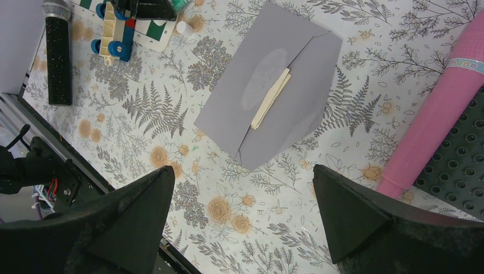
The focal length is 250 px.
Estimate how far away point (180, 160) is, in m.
0.422
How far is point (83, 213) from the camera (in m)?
0.077
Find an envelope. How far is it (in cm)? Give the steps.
Position in the image: (286, 43)
Opposite edges: (235, 159), (315, 24)
Apparent size = √((315 − 235)² + (159 − 24)²) = 157 px
Real size ≈ 22.0 cm
Distance = focal length × real size ÷ apparent size = 250 × 22.0 ÷ 157 = 35.0 cm
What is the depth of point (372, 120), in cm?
30.4
